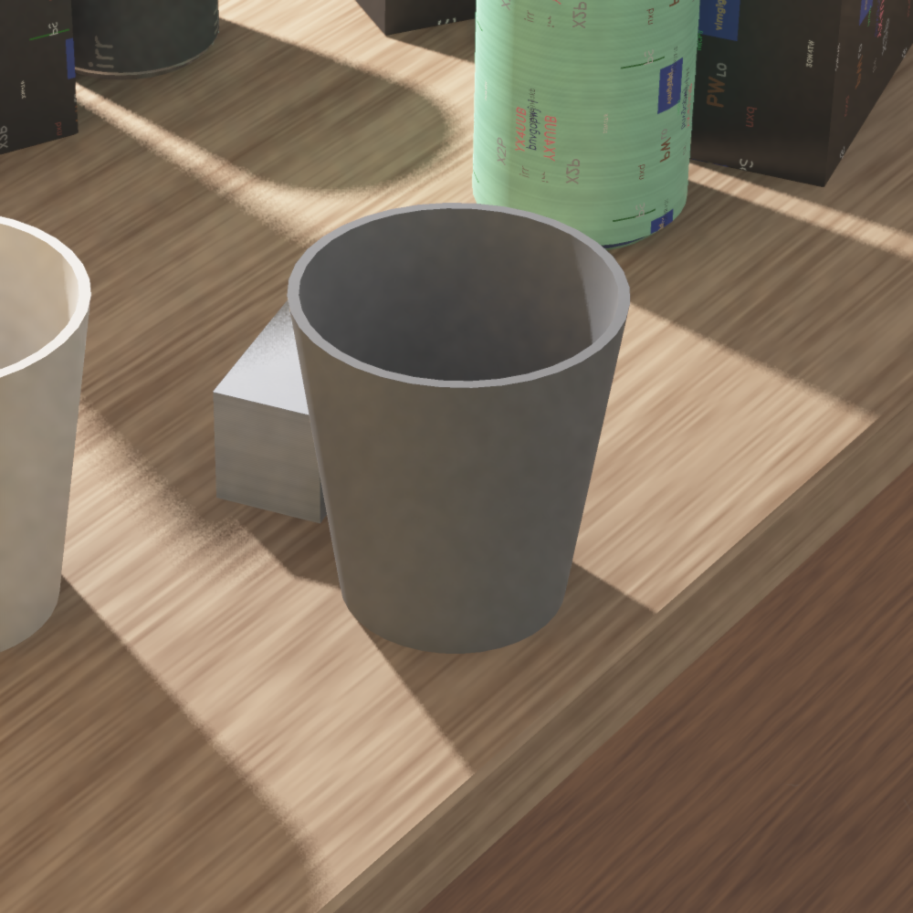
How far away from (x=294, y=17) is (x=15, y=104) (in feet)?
0.436

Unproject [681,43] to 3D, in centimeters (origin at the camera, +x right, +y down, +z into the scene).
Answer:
(7.0, -12.8, 103.5)

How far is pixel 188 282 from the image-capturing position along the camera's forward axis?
3.445 ft

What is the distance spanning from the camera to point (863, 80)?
3.678 ft

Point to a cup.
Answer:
[456,458]

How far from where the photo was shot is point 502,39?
1.032m

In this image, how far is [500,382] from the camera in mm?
836

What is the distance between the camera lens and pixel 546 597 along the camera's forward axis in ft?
2.959

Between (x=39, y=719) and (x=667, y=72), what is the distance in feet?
0.995

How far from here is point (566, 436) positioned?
860 mm

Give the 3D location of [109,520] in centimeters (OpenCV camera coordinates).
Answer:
(-9.9, 1.8, 94.7)

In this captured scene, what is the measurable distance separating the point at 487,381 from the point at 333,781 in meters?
0.112

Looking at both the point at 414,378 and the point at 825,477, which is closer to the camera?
the point at 414,378

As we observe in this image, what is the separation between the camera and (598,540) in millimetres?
943

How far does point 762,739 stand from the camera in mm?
2166

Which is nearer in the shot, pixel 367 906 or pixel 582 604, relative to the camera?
pixel 367 906

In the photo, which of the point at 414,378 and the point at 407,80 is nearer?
the point at 414,378

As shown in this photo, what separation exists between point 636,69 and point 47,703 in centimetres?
28.7
